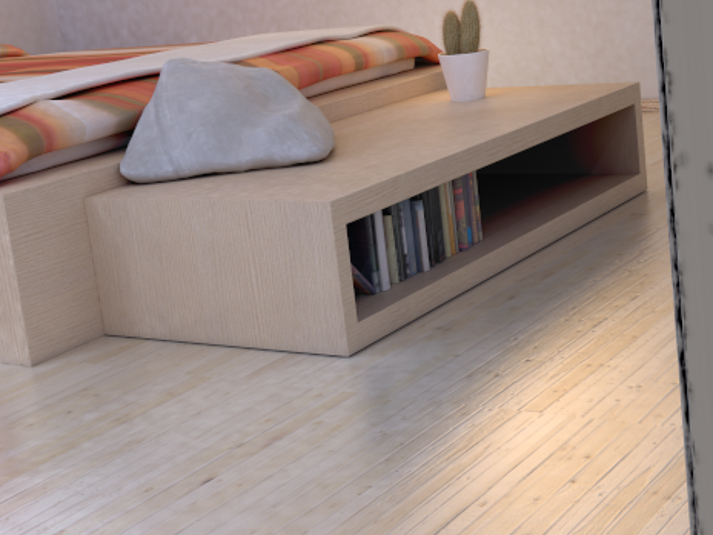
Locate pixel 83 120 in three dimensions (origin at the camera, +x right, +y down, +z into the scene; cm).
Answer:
(-60, -32, 301)

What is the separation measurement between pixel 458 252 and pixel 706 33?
2.61 meters

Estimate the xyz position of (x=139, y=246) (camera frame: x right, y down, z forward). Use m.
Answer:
(-0.45, -0.04, 2.85)

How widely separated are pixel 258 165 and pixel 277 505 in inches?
45.4

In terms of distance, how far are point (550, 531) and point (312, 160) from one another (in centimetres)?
137

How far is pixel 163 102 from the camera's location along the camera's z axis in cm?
310

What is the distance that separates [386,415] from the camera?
2.28 meters

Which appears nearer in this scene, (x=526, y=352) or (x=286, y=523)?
(x=286, y=523)

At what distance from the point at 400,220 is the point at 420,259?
4.3 inches

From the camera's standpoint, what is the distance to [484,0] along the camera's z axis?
5.47 meters

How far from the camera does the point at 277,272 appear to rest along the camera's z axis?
2.65 metres

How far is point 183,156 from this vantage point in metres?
2.96

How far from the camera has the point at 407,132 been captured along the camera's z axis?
328 cm

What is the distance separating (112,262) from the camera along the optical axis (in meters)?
2.90

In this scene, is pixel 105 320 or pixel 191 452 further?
pixel 105 320

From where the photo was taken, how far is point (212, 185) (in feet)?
9.40

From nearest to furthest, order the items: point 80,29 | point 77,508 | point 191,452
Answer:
point 77,508
point 191,452
point 80,29

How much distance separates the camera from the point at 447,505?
6.23 ft

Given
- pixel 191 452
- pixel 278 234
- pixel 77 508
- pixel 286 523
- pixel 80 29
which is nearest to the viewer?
pixel 286 523

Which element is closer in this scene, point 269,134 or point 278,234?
point 278,234

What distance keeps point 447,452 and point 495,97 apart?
184 centimetres

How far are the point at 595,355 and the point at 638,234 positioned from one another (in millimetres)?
921

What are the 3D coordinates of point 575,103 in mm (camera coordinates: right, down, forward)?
(557, -417, 3440)
